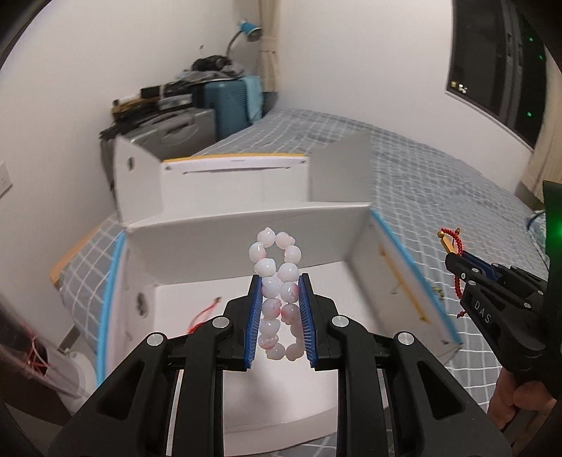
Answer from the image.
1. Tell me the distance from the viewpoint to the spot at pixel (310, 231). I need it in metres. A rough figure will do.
Approximately 0.30 metres.
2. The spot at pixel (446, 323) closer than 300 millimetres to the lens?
yes
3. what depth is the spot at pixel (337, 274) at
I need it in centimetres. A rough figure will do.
Maybe 35 centimetres.
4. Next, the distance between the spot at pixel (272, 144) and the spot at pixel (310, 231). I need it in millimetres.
The distance is about 614 millimetres.
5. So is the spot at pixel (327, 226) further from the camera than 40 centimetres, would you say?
no
